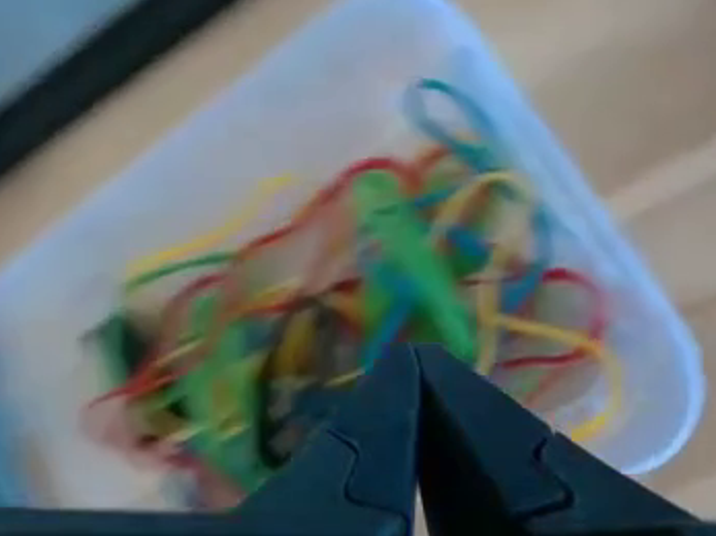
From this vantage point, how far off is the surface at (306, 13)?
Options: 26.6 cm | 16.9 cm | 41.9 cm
26.6 cm
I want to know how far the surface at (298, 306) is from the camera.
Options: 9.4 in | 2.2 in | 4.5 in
9.4 in
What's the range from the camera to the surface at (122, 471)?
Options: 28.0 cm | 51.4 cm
28.0 cm
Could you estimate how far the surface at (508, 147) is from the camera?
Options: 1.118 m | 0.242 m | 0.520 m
0.242 m
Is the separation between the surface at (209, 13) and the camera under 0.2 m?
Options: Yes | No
No
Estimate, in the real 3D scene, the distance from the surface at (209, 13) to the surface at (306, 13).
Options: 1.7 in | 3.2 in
1.7 in
